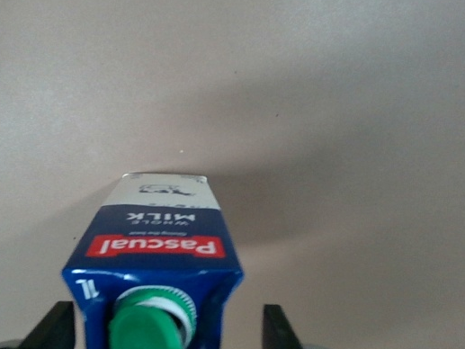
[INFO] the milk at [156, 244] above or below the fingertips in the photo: above
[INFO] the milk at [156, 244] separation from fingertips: 41 millimeters
